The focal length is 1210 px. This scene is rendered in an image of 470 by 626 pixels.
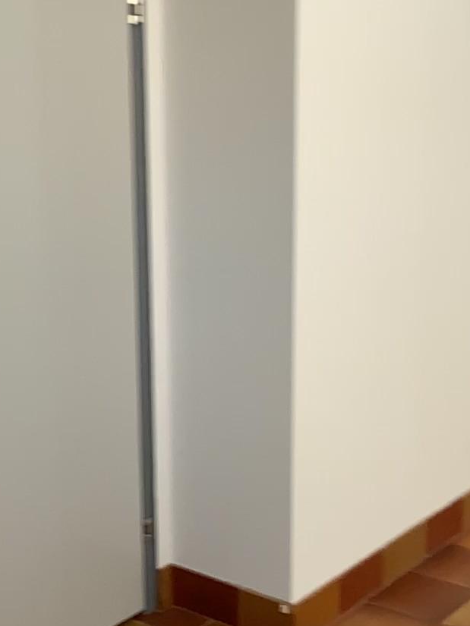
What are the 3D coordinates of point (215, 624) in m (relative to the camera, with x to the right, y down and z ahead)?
(-0.05, 0.84, 3.24)

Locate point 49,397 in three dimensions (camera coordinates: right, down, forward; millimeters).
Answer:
(-457, 208, 2975)

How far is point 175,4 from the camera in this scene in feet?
9.66

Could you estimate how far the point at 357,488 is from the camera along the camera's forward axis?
339cm

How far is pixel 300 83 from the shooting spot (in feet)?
9.48

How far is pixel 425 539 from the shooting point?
148 inches

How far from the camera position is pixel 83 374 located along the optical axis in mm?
3069

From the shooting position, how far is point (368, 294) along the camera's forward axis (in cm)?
332

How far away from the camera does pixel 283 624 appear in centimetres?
320

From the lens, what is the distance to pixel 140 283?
3.21 m

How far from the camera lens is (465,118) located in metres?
3.66
